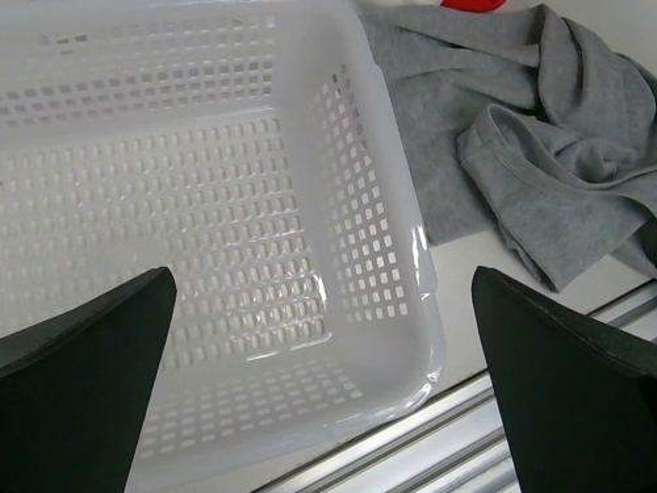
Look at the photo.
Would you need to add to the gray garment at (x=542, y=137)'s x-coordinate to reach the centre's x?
No.

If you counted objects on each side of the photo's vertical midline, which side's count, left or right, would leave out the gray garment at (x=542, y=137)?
Left.

